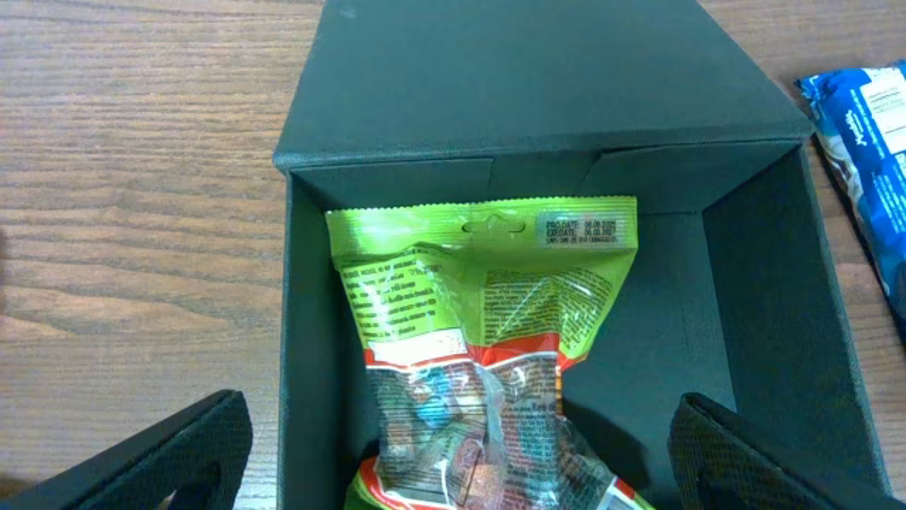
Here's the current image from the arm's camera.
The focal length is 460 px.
[request] Determine the left-right offset of the lid at pixel (x=445, y=78) from the fingertips. In centimetres, please.
[reply] 0.5 centimetres left.
[request] What's the distance to the green packet at pixel (x=483, y=282) from the camera position in centimetres?
[reply] 19.7 centimetres.
[request] What lateral offset separates the green packet at pixel (x=483, y=282) from the gripper's fingertips in centimetres?
[reply] 1.2 centimetres right.
